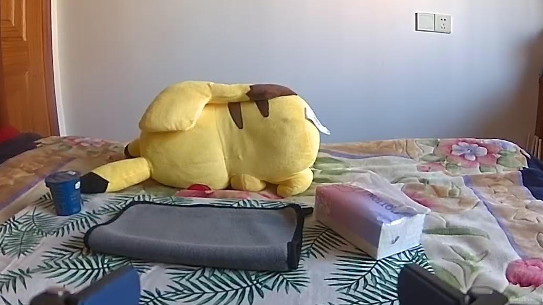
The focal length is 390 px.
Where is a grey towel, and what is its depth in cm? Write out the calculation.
Pixel: (161, 233)
Opposite edges: (86, 234), (301, 238)
Size in pixels = sqrt((301 - 86)^2 + (238 - 234)^2) = 215 px
True size ≈ 30.0 cm
Distance from the camera = focal length * true size / size in pixels = 390 * 30.0 / 215 = 54.4 cm
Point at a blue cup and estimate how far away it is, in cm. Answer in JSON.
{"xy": [64, 185], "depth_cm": 60.1}
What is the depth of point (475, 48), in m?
1.56
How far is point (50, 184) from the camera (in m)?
0.59
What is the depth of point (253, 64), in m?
1.75
